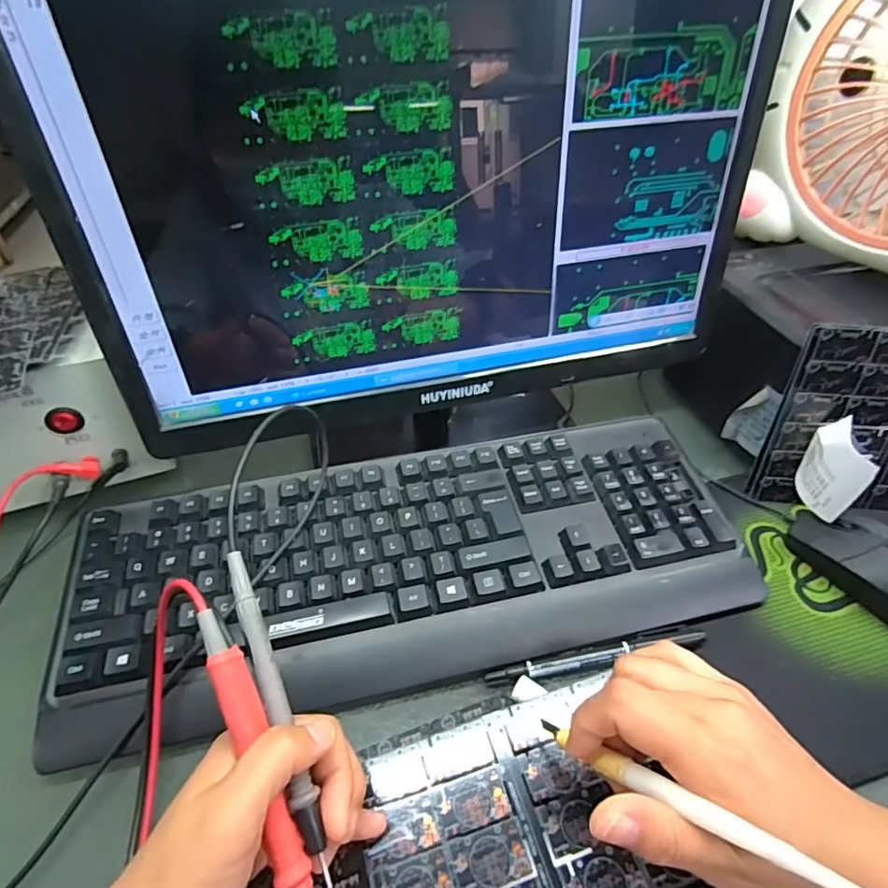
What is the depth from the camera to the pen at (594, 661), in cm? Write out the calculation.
Edges: (486, 683), (705, 636)
Physical span across the view ~ 13.7 cm
Span in pixels = sqrt((705 - 486)**2 + (683 - 636)**2) = 224 px
Focal length ~ 540 px
Distance from the camera = focal length * physical span / span in pixels = 540 * 13.7 / 224 = 33.0 cm
